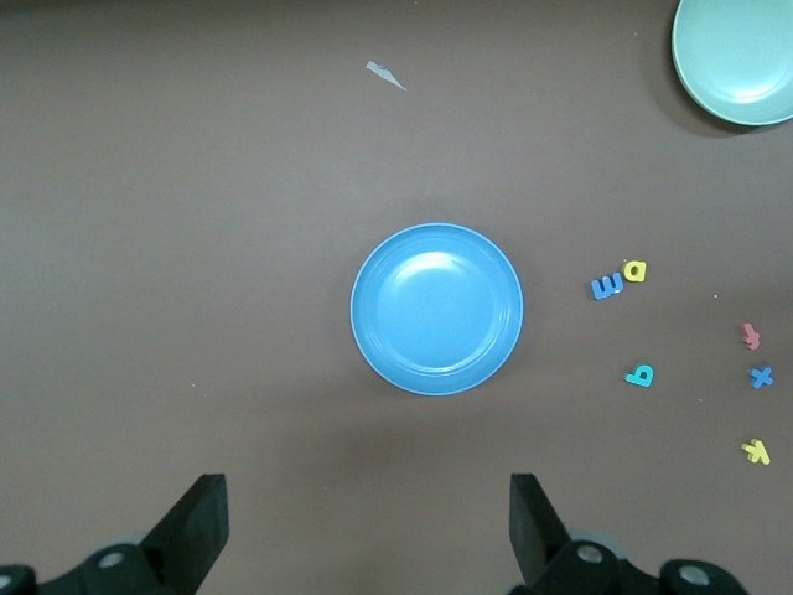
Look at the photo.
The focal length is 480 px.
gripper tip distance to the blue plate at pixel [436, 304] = 408 mm
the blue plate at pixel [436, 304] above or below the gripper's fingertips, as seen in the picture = above
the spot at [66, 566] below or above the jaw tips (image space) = below
